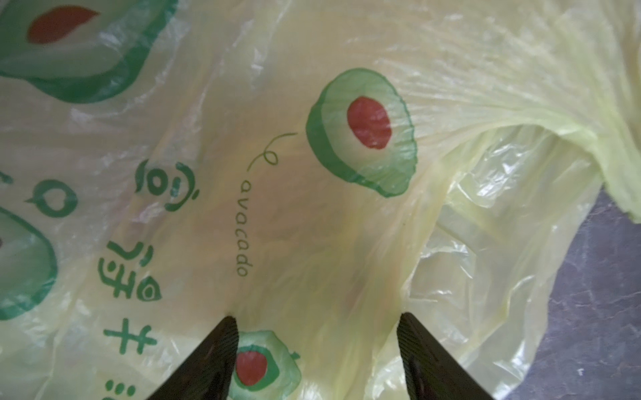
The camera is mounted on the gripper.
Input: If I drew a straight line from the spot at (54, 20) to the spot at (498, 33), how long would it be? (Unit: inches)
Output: 6
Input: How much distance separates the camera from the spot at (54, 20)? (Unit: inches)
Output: 3
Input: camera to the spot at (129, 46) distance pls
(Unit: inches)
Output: 3
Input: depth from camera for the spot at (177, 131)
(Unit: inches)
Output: 3
